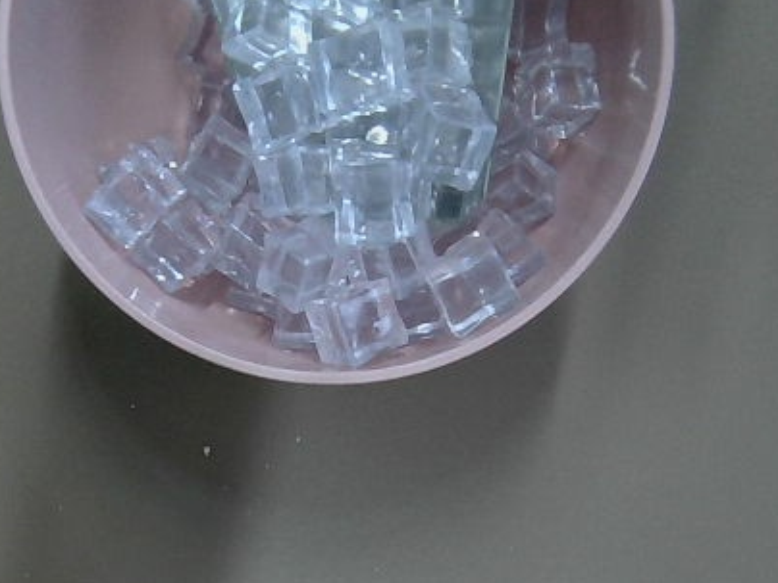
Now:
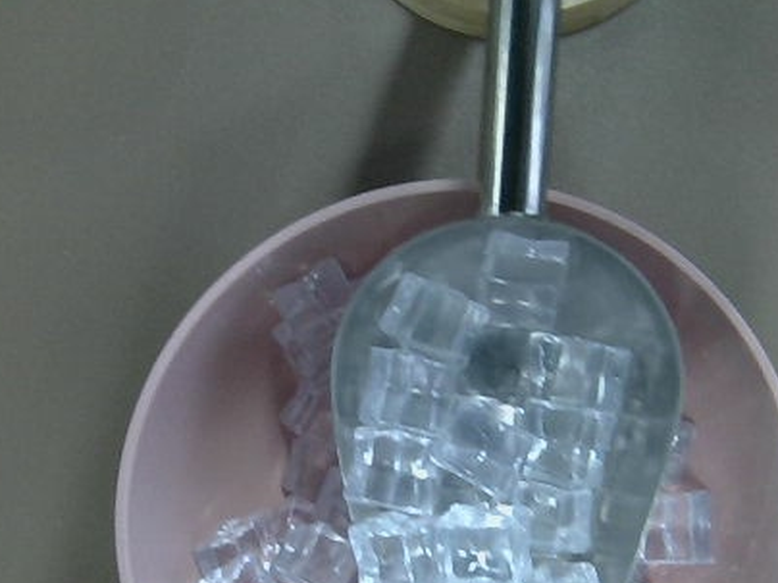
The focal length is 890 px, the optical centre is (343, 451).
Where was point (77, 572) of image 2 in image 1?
[2, 262]
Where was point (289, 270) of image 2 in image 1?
out of view
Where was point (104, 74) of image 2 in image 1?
out of view
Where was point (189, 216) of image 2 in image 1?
out of view
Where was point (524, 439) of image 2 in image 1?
out of view
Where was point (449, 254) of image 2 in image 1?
out of view
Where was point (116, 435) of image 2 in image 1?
hidden
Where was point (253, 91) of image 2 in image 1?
out of view
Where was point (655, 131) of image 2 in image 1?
out of view
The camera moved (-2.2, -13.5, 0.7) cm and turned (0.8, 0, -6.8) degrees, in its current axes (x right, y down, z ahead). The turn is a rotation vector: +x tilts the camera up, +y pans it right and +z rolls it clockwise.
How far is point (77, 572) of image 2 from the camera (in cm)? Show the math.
Same point in image 1: (2, 262)
Lens distortion: small
Corrected for the turn = (2, 262) rotated by (-0.8, 0, 6.8) degrees = (27, 236)
Disparity in y = 236 - 572 = -336 px
Pixels from centre = 236 - 451 = -215 px
Depth = (focal length * move down - pixels from centre * move ahead) / disparity = (890 * (-13.5) - (-215) * 0.7) / (-336) = (-12015 - (-150.5)) / (-336) = -11864.5 / (-336) = 35.3 cm
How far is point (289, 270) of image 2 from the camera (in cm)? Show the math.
Same point in image 1: out of view, so can't triangulate
Estimated depth ≈ 27.6 cm
